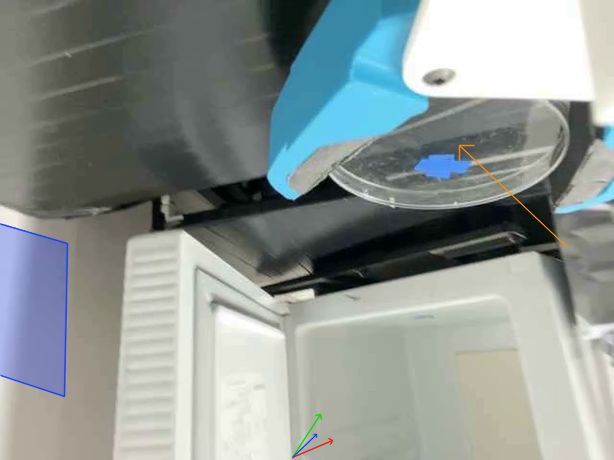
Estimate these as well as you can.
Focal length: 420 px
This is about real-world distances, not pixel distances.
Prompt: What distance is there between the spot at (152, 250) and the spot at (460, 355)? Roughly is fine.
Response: The distance is about 57 centimeters.

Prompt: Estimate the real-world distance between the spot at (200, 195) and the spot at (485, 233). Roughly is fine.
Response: Best guess: 25 centimeters.

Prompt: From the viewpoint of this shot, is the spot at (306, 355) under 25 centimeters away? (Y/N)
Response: N.

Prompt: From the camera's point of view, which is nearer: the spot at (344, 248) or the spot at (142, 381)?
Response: The spot at (142, 381), I think.

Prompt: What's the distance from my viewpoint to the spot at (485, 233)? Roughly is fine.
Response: Close to 36 centimeters.

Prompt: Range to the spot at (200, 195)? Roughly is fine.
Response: The depth is 39 centimeters.

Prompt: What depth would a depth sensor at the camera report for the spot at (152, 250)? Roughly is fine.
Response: Estimated at 25 centimeters.

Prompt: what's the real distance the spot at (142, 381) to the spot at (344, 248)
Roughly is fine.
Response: 27 centimeters

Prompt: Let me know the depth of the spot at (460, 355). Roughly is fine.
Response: Somewhere near 66 centimeters.

